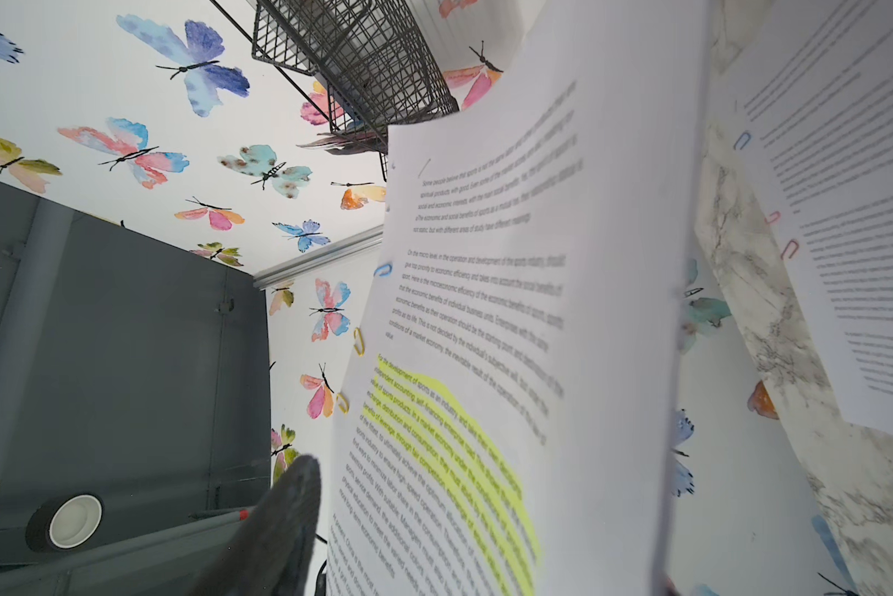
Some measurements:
[INFO] the sheet at pixel x=827, y=108 ahead of fingertips along the gripper's pointing direction: 0.204m
[INFO] lateral and vertical fingertip move to the sheet at pixel x=827, y=108: 0.275m to the right, 0.064m up
